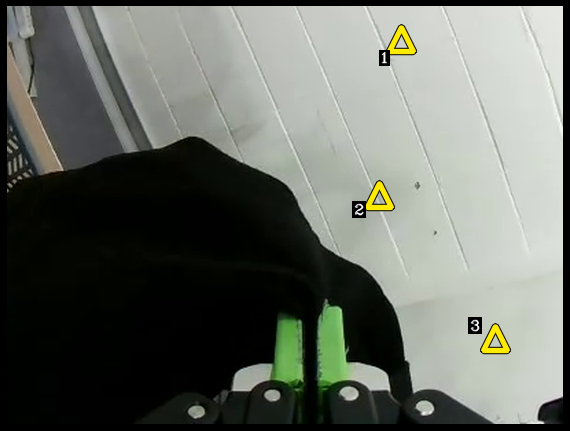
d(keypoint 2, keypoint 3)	0.6 m
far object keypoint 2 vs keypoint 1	keypoint 2
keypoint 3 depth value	1.5 m
